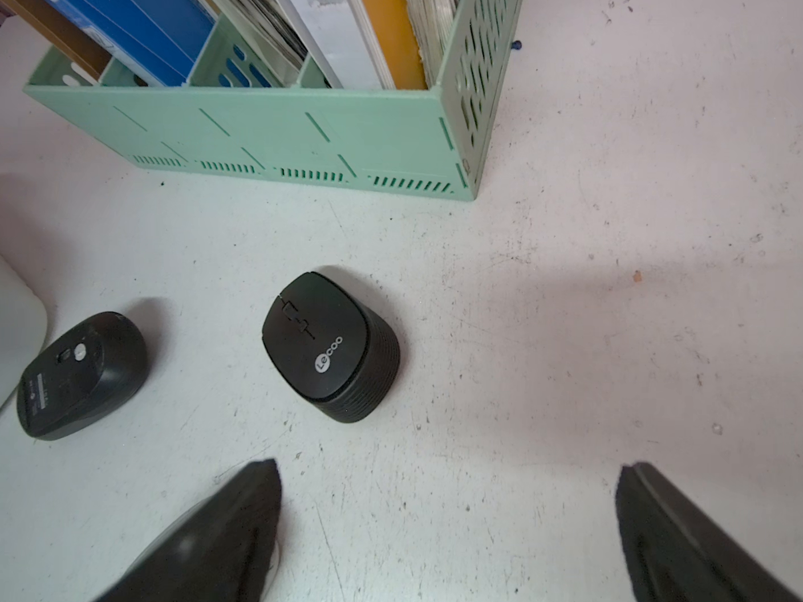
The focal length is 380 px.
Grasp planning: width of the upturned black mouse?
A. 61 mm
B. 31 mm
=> A
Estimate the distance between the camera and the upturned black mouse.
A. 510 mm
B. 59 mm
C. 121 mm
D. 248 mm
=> D
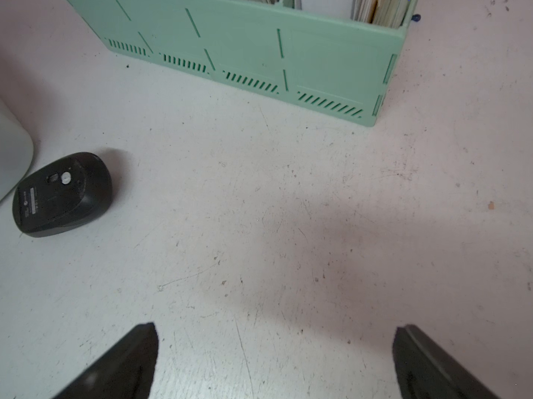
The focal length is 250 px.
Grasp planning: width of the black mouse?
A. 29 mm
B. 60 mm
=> B
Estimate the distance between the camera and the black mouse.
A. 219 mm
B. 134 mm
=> A
